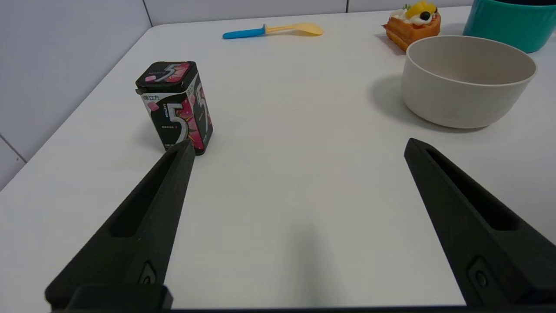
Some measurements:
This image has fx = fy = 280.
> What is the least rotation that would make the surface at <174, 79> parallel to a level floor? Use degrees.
5°.
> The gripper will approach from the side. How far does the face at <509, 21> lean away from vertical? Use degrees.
8°.
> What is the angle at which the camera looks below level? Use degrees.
42°.
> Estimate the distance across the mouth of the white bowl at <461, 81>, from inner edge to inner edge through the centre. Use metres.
0.109 m.
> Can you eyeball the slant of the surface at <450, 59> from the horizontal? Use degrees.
81°.
